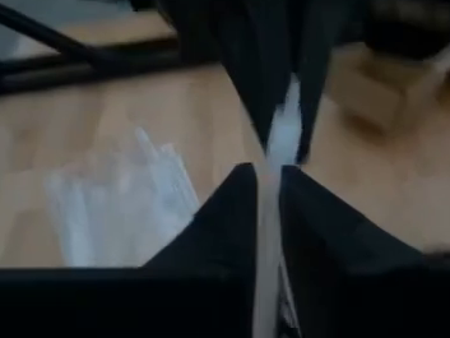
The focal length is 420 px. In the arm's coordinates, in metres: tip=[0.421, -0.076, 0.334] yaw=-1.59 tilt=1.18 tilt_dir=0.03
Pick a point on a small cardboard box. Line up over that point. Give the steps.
Small cardboard box: at (381, 87)
Going straight down, the gripper lands: below the picture
Offset right in the picture ~ 0.138 m
Offset up in the picture ~ 0.291 m
Picture right, in the arm's axes = (cos(yaw), sin(yaw)) = (cos(-1.59), sin(-1.59)) = (-0.019, -1.000)
Picture up, in the arm's axes = (-sin(yaw), cos(yaw)) = (1.000, -0.019)
Move = offset right * picture right + offset up * picture up = 0.138 * (-0.019, -1.000) + 0.291 * (1.000, -0.019) = (0.288, -0.144) m
New position = tip + move = (0.421, -0.076) + (0.288, -0.144) = (0.709, -0.220) m
Distance to move = sqrt(0.288**2 + (-0.144)**2) = 0.322 m
Lined up before moving (within 0.02 m)? 0.322 >= 0.02, so no
